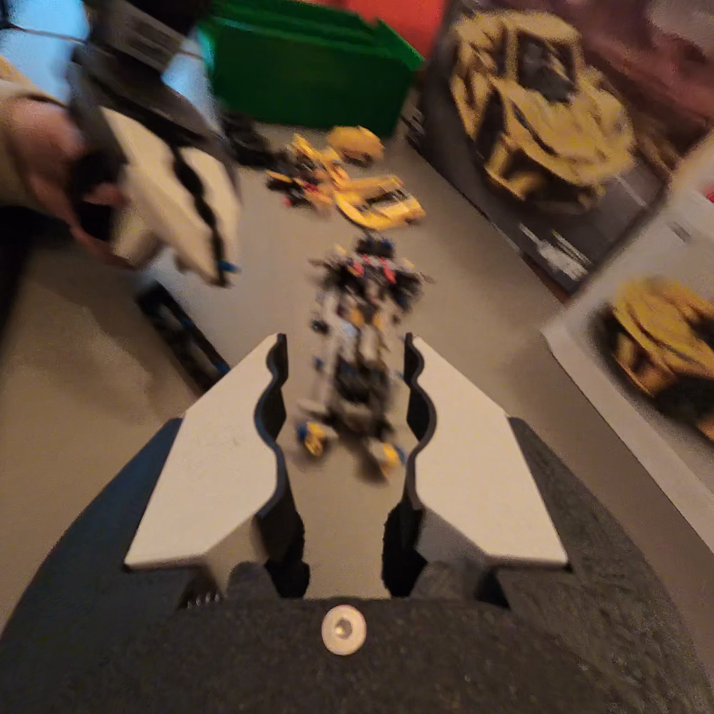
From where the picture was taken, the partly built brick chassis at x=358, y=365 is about 25.4 cm away.
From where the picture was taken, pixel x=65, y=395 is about 22.7 cm away.
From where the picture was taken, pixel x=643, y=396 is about 29.2 cm away.
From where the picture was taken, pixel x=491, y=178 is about 48.7 cm away.
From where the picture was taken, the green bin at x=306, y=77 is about 50.9 cm away.
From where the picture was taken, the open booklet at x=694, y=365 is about 26.3 cm away.
